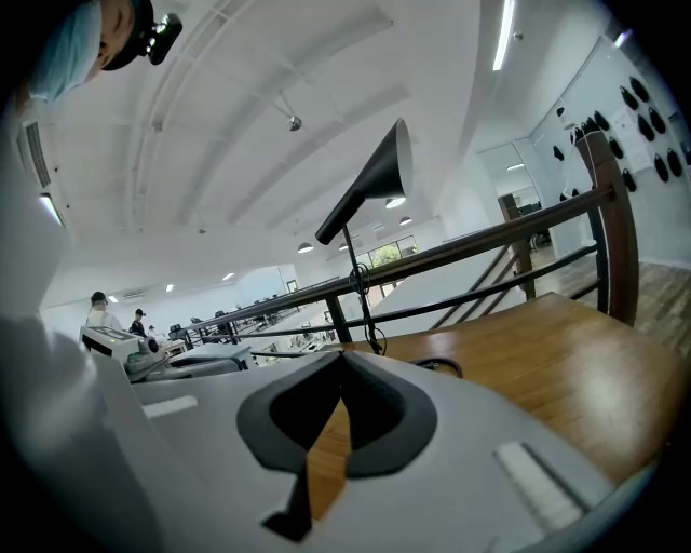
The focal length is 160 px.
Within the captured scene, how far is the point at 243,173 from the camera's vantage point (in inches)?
110.48

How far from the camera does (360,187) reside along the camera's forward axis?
1.042ft

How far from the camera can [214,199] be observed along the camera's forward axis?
119.84 inches

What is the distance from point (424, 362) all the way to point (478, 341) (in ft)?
0.60

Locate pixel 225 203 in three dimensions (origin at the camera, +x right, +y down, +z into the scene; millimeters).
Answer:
(-2870, -1690, 3361)

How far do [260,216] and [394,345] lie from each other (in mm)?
5135

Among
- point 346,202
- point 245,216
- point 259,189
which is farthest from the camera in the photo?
point 245,216

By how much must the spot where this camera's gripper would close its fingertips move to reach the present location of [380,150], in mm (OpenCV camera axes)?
(82, -286, 160)

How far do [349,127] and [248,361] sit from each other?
13.156 feet

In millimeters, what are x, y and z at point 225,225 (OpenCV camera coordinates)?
(-3424, -1379, 4124)

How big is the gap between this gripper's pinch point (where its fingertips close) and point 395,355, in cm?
54.4

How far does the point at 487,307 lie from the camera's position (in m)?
1.65

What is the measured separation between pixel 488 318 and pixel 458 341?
17.8cm

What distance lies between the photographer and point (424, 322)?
1.87 meters

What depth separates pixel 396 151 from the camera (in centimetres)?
23.5

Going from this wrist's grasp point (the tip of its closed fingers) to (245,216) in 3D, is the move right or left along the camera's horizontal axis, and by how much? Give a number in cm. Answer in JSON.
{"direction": "left", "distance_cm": 279.1}

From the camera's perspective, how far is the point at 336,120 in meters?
2.39

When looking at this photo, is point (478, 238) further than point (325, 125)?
No

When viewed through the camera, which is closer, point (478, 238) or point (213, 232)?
point (478, 238)

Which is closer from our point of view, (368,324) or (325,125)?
(368,324)

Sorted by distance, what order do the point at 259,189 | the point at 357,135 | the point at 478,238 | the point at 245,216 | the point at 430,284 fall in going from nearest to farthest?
the point at 478,238 → the point at 430,284 → the point at 357,135 → the point at 259,189 → the point at 245,216

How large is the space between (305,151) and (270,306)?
11.007 ft

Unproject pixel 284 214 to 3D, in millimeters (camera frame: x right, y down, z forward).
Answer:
(-1827, -1850, 4924)

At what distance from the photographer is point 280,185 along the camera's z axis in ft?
11.99

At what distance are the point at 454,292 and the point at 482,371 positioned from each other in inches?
72.10

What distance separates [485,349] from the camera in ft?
1.13

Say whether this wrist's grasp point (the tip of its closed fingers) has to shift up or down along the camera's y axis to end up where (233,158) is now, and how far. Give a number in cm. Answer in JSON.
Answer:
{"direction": "up", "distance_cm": 216.4}
